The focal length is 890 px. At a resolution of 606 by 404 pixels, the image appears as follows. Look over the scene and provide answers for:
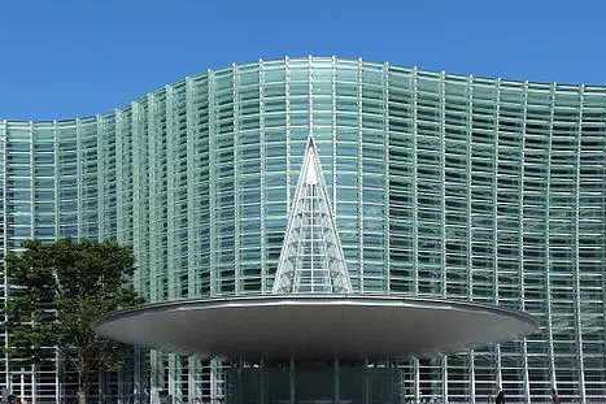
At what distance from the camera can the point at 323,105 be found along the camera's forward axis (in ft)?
189

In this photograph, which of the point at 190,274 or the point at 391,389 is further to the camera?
the point at 190,274

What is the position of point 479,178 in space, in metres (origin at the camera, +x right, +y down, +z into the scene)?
(11.72, -1.55, 59.18)

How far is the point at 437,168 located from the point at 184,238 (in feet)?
57.3

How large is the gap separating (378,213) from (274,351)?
941 inches

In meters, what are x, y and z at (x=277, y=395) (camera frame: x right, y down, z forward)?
(-1.04, 7.73, 35.65)

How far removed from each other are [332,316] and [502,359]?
34145mm

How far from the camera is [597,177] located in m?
59.1

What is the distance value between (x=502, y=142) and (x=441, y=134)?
14.2 ft

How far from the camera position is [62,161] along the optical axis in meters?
68.7

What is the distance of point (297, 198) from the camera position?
172 ft

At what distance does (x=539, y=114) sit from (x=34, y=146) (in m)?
37.5

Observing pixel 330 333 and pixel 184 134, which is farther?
pixel 184 134

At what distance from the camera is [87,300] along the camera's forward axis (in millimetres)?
53126

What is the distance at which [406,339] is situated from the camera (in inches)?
1292

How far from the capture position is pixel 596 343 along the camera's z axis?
192 ft

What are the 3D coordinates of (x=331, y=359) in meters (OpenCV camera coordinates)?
(1.17, 6.45, 36.59)

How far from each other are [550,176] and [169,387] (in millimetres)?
29015

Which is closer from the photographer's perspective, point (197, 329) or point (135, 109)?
point (197, 329)

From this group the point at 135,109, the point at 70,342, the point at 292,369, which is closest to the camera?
the point at 292,369

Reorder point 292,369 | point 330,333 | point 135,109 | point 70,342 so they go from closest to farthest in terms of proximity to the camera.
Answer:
point 330,333, point 292,369, point 70,342, point 135,109

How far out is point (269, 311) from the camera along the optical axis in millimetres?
26953

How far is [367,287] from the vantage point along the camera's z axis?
184 feet
